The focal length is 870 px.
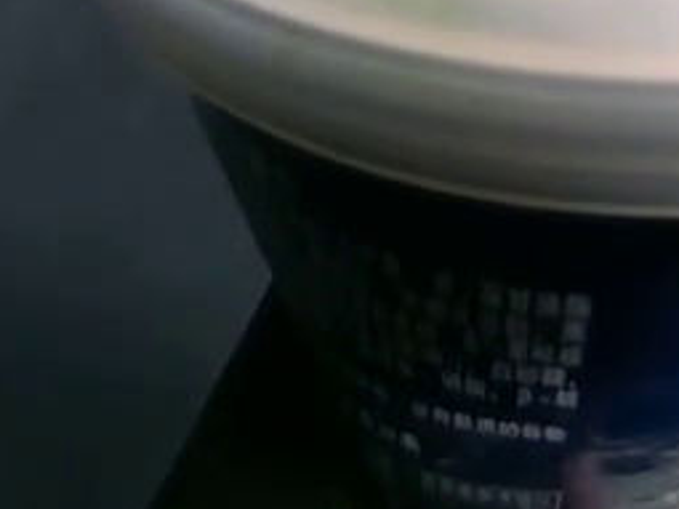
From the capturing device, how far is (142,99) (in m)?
0.313

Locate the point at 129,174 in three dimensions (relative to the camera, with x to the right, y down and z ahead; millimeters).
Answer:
(-66, -26, 297)

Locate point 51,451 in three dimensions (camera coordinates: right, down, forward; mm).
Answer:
(-75, 52, 252)

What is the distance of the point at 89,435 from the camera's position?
25.3 centimetres

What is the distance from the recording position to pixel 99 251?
0.925ft

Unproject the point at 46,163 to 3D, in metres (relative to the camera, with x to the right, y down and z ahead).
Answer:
(-0.093, -0.030, 0.302)

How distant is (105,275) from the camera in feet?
0.910

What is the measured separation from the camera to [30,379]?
26.4cm

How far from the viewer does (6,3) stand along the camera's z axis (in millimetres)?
345

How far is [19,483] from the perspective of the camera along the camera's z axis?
249mm

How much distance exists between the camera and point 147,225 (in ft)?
0.937

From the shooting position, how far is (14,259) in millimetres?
284
